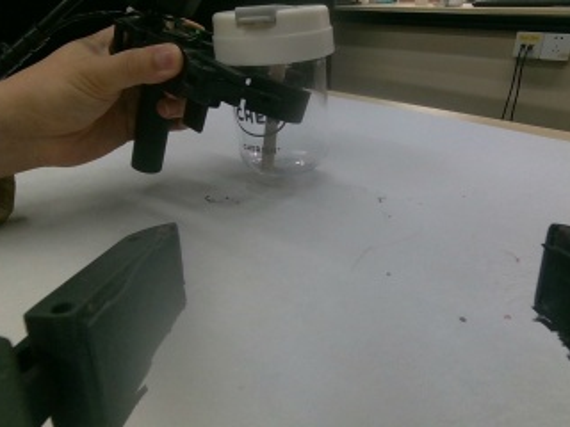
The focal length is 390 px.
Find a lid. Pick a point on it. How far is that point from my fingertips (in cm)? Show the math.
Where the fingertips would meet: pixel (354, 235), depth ≈ 11.2 cm
Lid: pixel (269, 34), depth ≈ 23.7 cm
Forward = object depth - fingertip depth = 23.7 - 11.2 = 12.5 cm
Right of the fingertips ≈ -4.2 cm
Down from the fingertips ≈ -11.6 cm
Straight-line distance = √(forward² + right² + down²) = √(12.5² + (-4.2)² + (-11.6)²) = 17.6 cm
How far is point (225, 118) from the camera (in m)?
0.479
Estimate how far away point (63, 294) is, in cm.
6.3
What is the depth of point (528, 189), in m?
0.305
